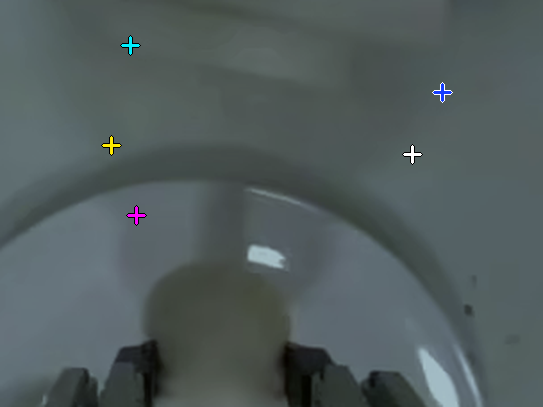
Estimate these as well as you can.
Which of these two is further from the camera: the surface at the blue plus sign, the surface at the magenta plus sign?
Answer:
surface at the blue plus sign
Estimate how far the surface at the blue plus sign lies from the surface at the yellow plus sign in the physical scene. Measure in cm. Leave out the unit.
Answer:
19.7
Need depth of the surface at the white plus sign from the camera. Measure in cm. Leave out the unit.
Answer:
35.7
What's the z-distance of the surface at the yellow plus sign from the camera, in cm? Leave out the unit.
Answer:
31.8
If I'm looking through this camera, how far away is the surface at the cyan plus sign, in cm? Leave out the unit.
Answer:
32.5
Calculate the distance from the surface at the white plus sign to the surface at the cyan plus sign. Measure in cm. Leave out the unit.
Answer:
17.4
